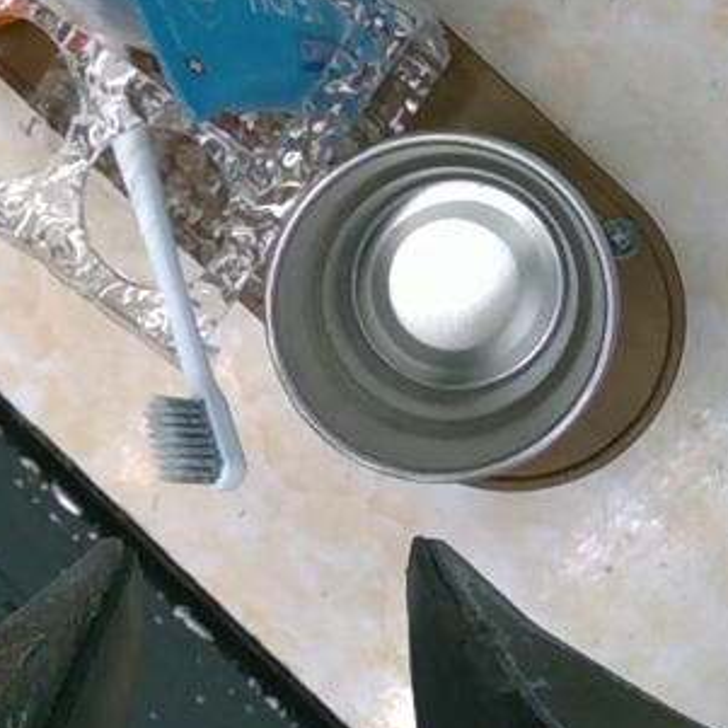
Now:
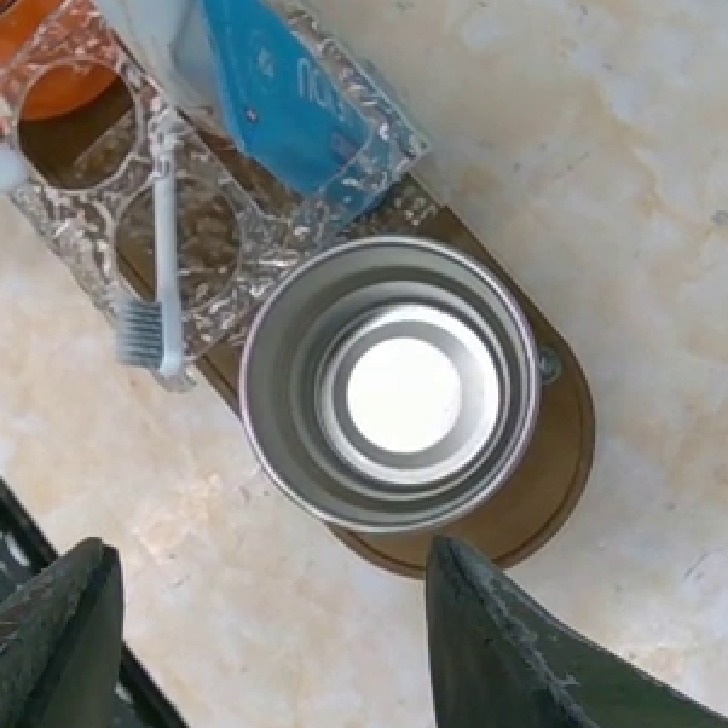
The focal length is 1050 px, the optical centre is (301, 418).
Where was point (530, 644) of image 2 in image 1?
on the gripper
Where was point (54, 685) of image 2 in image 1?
on the gripper
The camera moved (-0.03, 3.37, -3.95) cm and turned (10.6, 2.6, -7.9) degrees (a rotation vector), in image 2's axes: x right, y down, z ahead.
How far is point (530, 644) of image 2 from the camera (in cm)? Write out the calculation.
In image 1: it moves with the camera, so can't triangulate
Depth: about 10.2 cm
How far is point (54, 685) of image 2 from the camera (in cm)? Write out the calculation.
In image 1: it moves with the camera, so can't triangulate
Depth: about 10.5 cm
